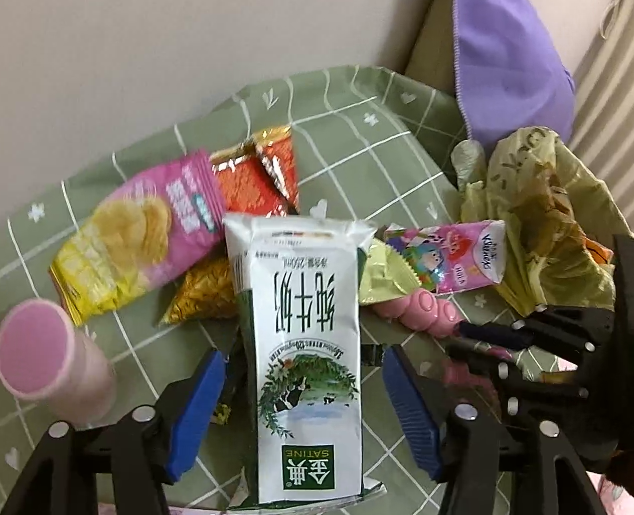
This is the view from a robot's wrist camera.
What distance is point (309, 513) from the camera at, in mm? roughly 122 millimeters
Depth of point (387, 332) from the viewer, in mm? roughly 223 millimeters
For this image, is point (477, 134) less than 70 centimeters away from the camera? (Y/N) Y
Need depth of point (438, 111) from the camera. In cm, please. roughly 29.3 centimeters
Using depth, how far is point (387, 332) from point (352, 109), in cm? roughly 19.5 centimeters
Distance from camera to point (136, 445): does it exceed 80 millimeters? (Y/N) N
